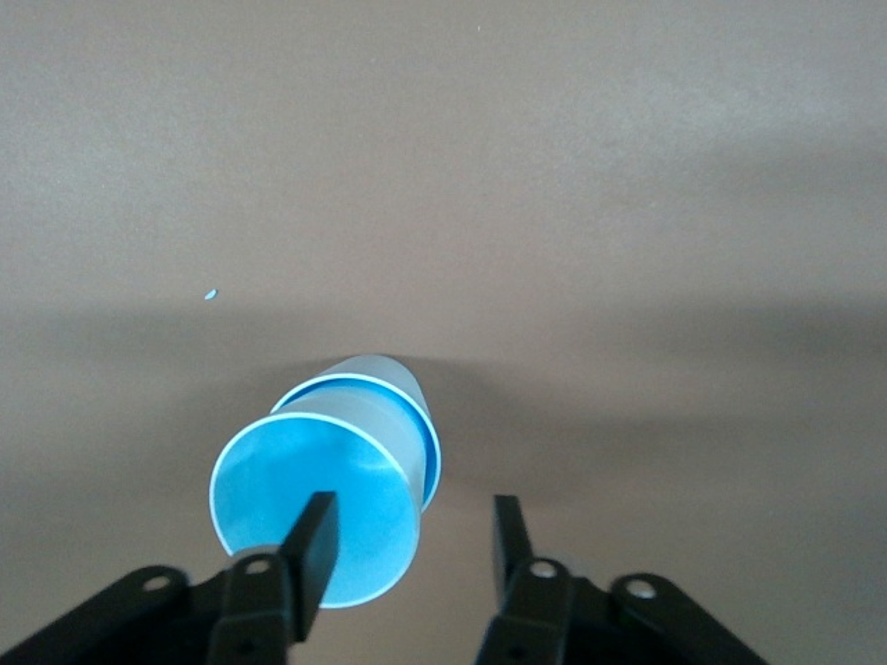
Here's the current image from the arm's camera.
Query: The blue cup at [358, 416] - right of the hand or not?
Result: no
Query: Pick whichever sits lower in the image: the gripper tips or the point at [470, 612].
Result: the point at [470, 612]
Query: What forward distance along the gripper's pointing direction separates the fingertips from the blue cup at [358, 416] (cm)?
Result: 2.3
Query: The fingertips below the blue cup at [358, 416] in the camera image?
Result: yes
